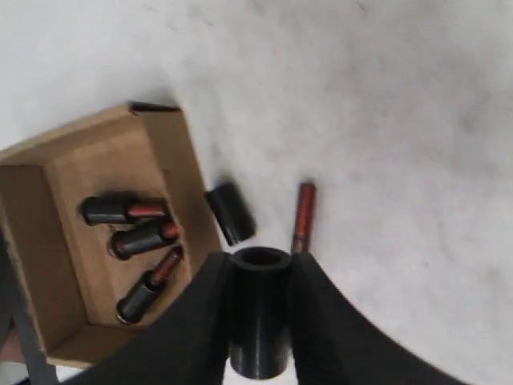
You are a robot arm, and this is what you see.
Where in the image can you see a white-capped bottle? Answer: I can't answer that: there isn't a white-capped bottle in the photo.
